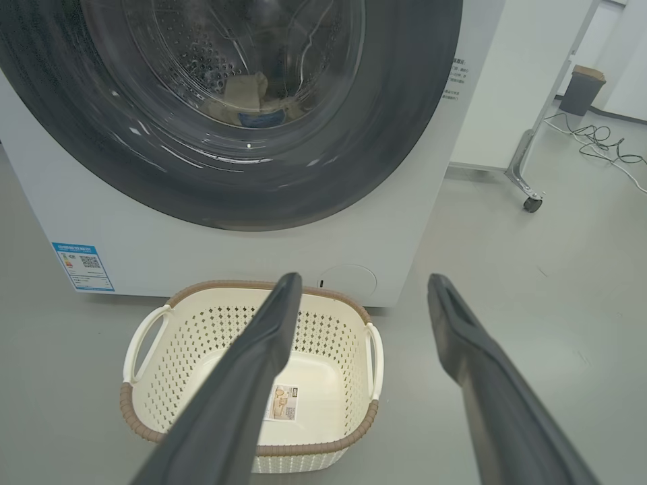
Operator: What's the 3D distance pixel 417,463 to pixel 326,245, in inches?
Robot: 13.7
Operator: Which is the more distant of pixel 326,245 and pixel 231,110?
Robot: pixel 326,245
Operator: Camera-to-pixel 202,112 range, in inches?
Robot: 17.6
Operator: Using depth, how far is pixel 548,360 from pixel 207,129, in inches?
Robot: 29.0
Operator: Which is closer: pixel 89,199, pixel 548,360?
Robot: pixel 89,199
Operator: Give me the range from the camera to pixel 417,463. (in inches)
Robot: 18.2
